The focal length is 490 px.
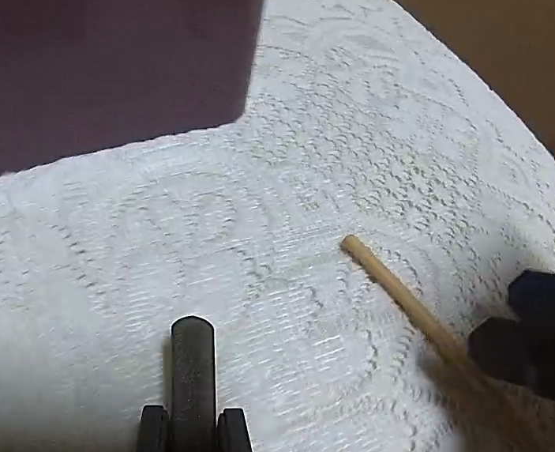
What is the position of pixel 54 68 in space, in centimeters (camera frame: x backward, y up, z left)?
(-15.5, 5.9, 7.7)

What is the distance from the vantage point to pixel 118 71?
0.170 meters

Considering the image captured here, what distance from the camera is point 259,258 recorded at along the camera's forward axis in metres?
0.172

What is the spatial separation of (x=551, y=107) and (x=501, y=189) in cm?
56.9

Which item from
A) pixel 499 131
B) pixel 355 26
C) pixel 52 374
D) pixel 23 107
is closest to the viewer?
pixel 52 374

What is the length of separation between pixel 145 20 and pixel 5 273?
103 mm

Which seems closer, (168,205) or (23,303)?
(23,303)

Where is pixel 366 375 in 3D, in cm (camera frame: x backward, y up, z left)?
(-15.1, -4.7, -3.0)

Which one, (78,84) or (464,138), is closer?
(78,84)

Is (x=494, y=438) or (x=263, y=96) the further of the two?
(x=263, y=96)

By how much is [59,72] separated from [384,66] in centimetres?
19.1

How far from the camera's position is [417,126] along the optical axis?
24.4 cm

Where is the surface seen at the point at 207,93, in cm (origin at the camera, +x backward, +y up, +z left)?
(-20.0, 5.6, 2.8)

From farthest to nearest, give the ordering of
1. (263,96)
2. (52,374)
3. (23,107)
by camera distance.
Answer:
(263,96)
(23,107)
(52,374)

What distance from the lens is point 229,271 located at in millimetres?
166

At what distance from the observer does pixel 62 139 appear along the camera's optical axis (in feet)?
0.592

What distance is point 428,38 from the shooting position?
32.4 cm

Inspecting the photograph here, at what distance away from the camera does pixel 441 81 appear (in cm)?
28.4

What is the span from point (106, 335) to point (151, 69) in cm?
10.2

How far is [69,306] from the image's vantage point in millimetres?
146

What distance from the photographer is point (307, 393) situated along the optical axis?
5.64 inches

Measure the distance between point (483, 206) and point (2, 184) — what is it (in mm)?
211

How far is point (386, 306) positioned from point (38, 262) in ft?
0.407
